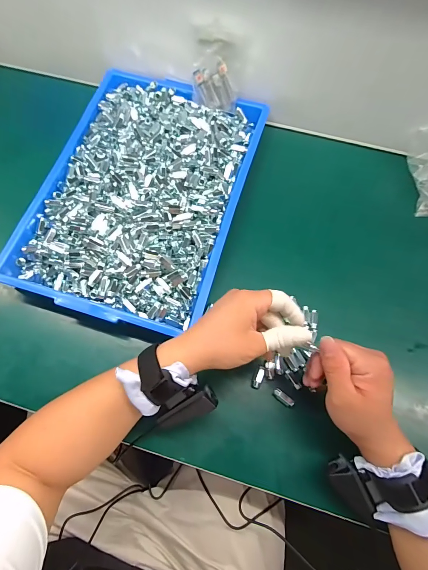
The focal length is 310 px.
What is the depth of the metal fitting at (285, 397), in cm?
39.5
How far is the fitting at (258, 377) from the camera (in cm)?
40.3
